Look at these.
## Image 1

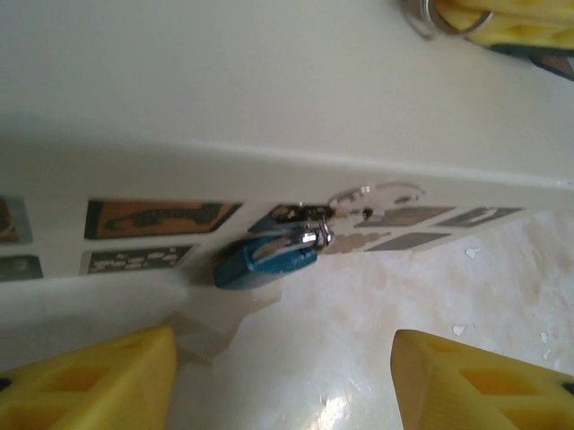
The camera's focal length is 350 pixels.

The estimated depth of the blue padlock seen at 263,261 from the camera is 3.8 inches.
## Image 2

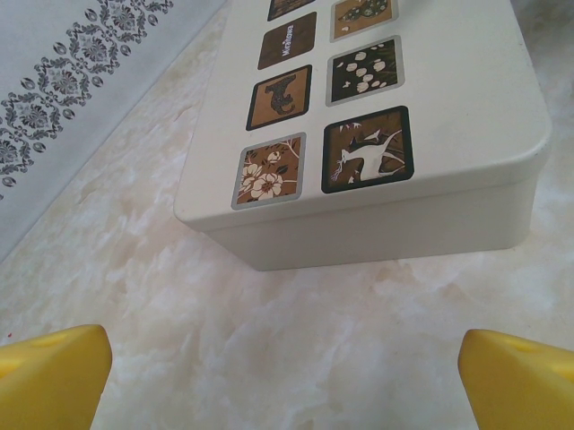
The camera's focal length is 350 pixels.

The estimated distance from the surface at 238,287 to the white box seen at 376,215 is 5.1 inches.
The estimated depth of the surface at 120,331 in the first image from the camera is 4.1 inches.
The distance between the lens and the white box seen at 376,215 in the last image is 6.5 inches.
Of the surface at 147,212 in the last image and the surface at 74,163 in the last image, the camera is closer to the surface at 147,212 in the last image.
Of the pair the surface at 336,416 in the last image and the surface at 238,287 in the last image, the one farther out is the surface at 238,287 in the last image.
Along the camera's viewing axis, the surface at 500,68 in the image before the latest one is 3.8 inches out.
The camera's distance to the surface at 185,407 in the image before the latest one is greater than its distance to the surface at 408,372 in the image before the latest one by 0.9 inches.
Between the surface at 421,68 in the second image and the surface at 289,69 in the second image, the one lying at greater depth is the surface at 289,69 in the second image.
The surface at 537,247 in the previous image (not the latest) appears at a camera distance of 9.9 inches.
